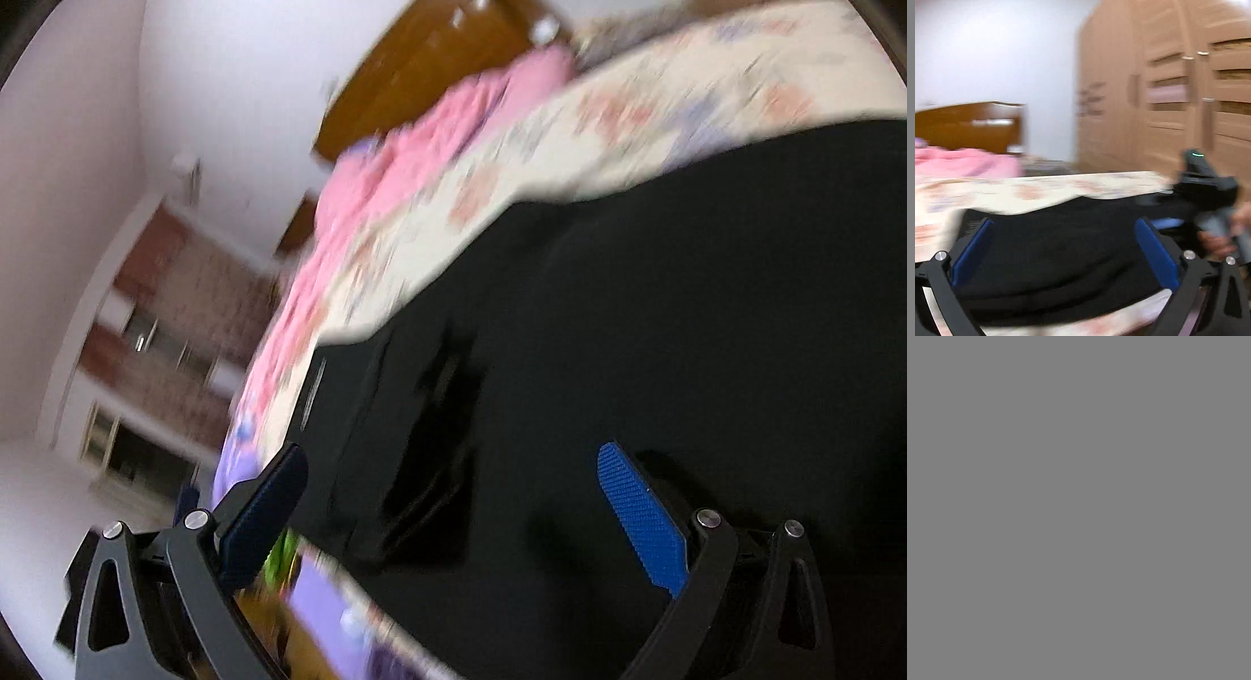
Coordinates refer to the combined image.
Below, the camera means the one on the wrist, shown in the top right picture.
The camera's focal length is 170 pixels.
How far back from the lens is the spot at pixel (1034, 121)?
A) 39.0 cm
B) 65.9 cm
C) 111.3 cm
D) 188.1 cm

D

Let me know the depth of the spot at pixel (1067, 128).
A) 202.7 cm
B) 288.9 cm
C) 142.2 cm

A

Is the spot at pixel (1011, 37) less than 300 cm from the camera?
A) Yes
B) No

A

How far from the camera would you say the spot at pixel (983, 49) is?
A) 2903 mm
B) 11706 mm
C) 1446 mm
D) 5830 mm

C

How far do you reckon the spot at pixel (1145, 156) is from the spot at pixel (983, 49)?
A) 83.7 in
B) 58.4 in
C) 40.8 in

A

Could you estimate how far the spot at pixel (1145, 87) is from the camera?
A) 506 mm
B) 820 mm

B

